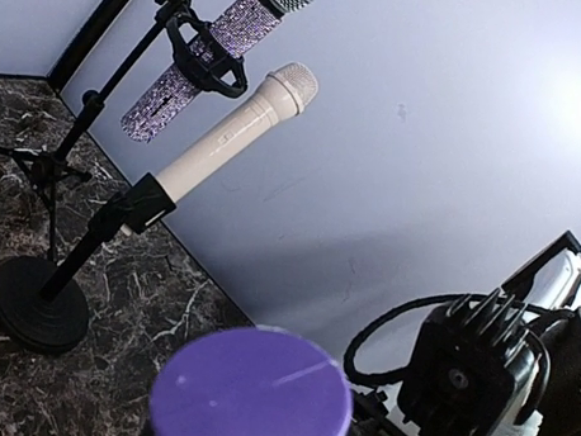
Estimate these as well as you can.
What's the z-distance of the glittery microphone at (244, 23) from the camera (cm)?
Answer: 34.1
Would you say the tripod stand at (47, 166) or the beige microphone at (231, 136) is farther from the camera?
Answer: tripod stand
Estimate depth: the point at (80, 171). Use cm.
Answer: 55.9
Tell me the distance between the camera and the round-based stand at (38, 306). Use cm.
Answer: 36.7
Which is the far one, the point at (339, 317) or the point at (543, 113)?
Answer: point at (339, 317)
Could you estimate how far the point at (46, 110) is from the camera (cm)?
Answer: 61.9
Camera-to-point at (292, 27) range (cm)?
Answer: 64.7
